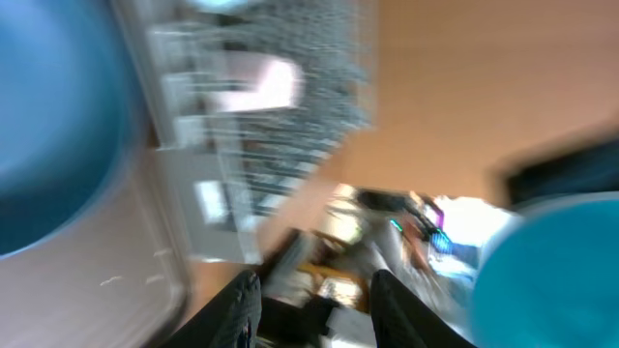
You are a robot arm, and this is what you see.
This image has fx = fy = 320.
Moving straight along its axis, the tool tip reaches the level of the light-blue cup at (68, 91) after 18.9 cm.
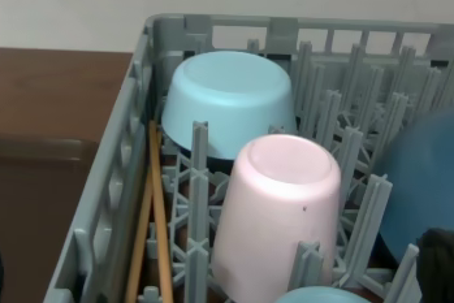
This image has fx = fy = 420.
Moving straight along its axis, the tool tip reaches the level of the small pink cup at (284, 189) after 10.2 cm.
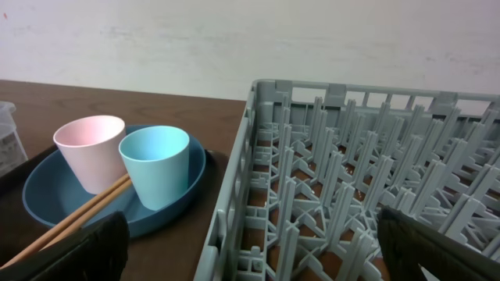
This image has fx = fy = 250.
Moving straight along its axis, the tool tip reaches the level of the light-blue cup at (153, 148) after 20.9 cm.
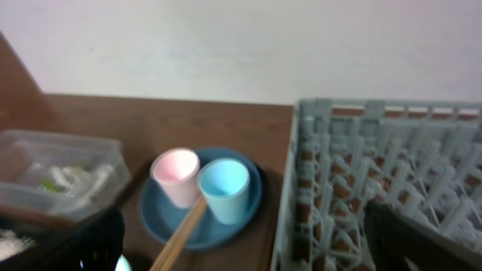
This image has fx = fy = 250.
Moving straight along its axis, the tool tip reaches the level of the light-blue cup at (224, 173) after 26.2 cm.
